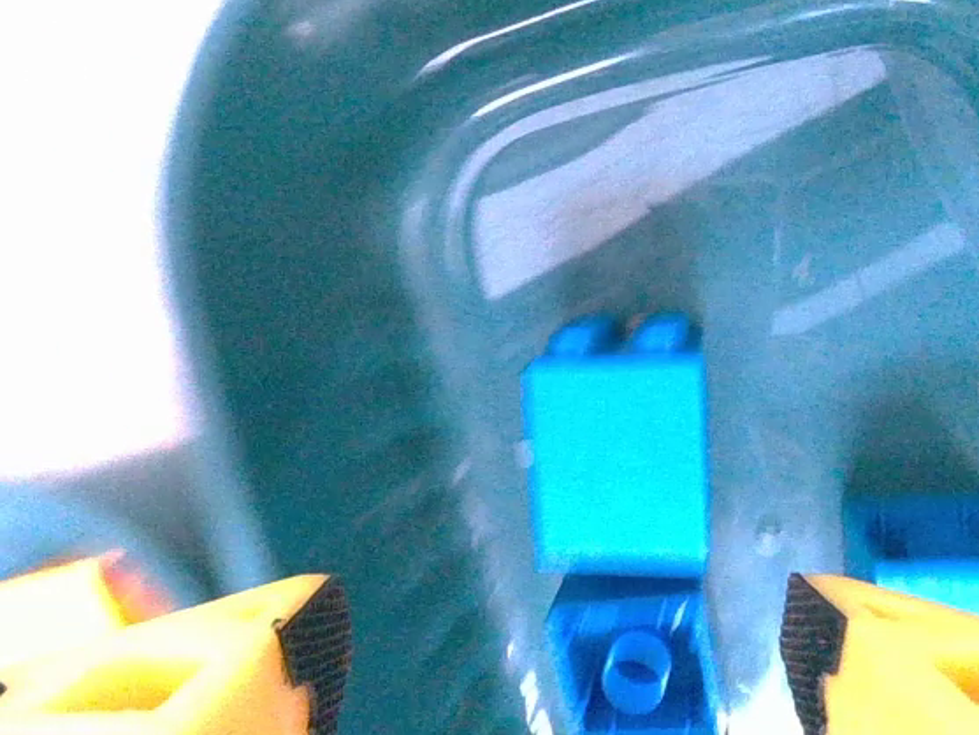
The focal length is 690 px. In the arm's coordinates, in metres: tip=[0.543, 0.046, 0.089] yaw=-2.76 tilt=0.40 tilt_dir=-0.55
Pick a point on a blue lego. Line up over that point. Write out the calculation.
Blue lego: at (630, 639)
Spot straight below the gripper: (612, 516)
Error right in the picture ≈ 0.002 m
Error up in the picture ≈ -0.030 m
Picture right, in the arm's axes = (cos(yaw), sin(yaw)) = (cos(-2.76), sin(-2.76)) = (-0.928, -0.372)
Picture up, in the arm's axes = (-sin(yaw), cos(yaw)) = (0.372, -0.928)
Move = error right × picture right + error up × picture up = 0.002 × (-0.928, -0.372) + (-0.030) × (0.372, -0.928) = (-0.013, 0.027) m
New position = tip + move = (0.543, 0.046) + (-0.013, 0.027) = (0.530, 0.073) m
Distance to move = √((-0.013)² + 0.027²) = 0.030 m
Lined up before moving (within 0.02 m)? 0.030 ≥ 0.02, so no
